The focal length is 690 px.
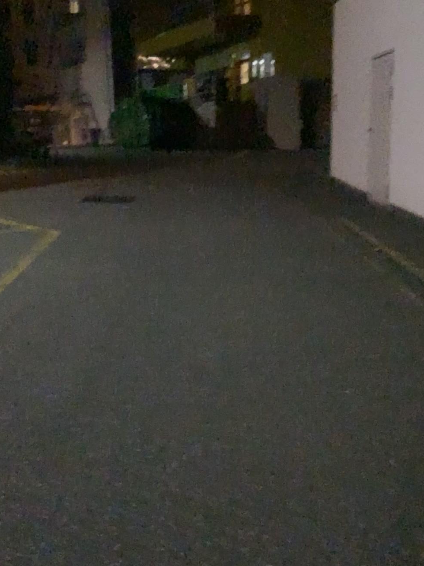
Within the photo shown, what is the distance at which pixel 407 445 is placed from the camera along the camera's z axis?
3.05 m

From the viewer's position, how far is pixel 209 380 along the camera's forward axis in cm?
375

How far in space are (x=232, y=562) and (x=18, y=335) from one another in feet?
8.51

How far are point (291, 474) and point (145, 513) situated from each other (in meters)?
0.63

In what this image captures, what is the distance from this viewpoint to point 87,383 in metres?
3.69

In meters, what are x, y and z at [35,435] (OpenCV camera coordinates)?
(-0.79, 0.68, 3.10)

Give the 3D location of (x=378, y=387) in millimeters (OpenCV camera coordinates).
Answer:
(879, 550, 3675)

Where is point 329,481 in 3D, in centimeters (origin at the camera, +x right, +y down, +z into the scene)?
(47, 78, 276)

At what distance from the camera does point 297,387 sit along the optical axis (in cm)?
367

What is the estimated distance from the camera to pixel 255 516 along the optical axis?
251 cm

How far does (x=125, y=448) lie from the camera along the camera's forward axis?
2997mm

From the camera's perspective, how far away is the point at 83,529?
2.42 metres

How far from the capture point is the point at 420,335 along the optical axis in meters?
4.48

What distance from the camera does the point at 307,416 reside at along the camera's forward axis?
3.33 metres
